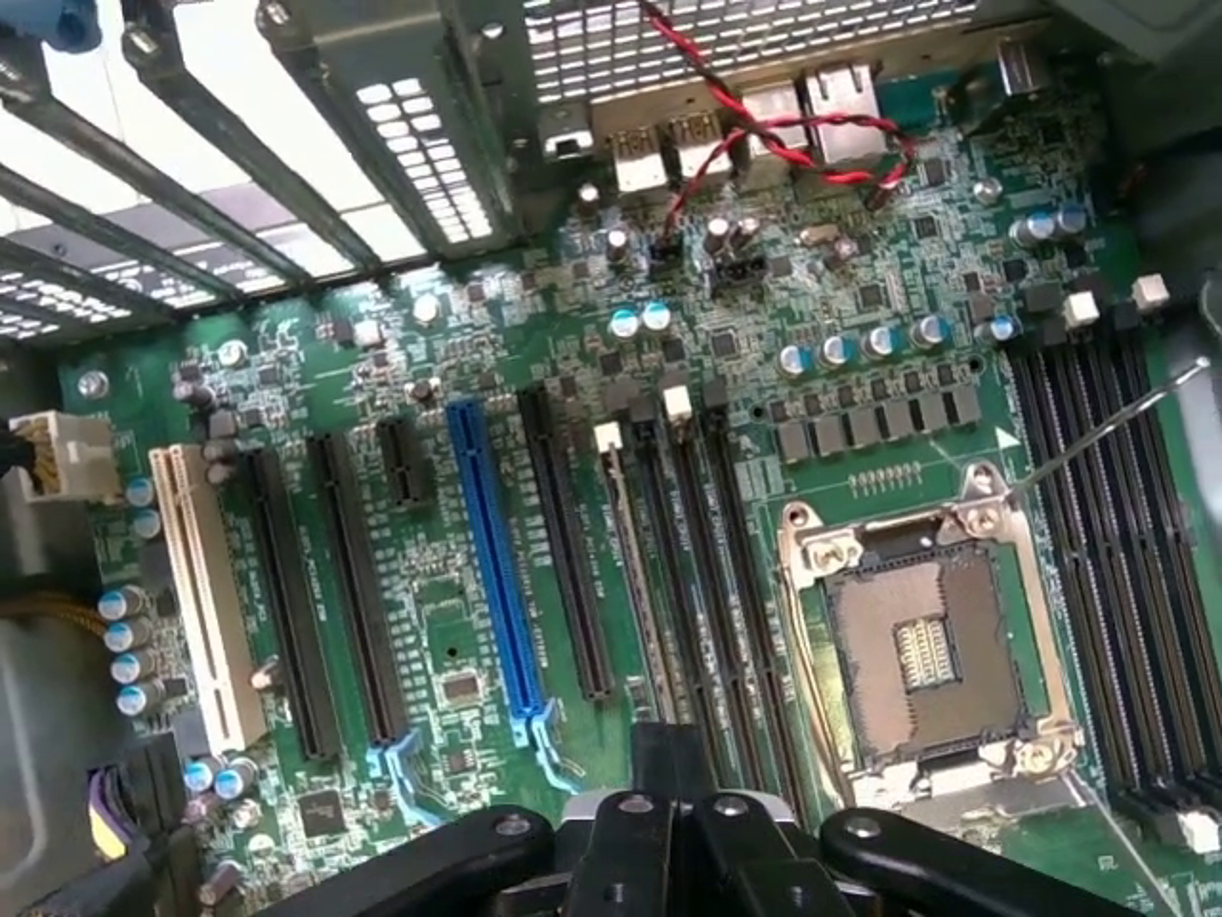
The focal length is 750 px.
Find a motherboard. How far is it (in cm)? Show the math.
Pixel: (455, 524)
Edges: (115, 658), (1190, 473)
Span in pixels = √((1190 − 115)² + (658 − 473)²) = 1091 px
Real span ≈ 31.6 cm
Distance from the camera = focal length × real span / span in pixels = 750 × 31.6 / 1091 = 21.7 cm
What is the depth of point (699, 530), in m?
0.215
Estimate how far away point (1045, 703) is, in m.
0.220
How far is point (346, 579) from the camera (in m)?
0.210
